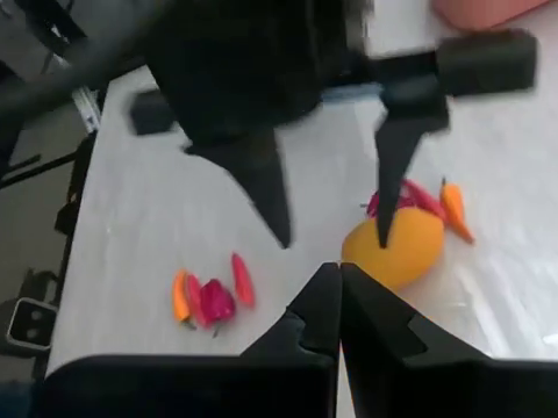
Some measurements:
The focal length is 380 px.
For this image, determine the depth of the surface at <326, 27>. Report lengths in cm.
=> approx. 11.9cm
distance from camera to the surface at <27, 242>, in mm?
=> approx. 1856mm
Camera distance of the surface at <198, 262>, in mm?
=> approx. 375mm
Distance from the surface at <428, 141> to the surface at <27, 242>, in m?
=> approx. 2.015m
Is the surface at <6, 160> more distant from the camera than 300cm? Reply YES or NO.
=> NO
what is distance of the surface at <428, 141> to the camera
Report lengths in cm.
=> approx. 35.2cm
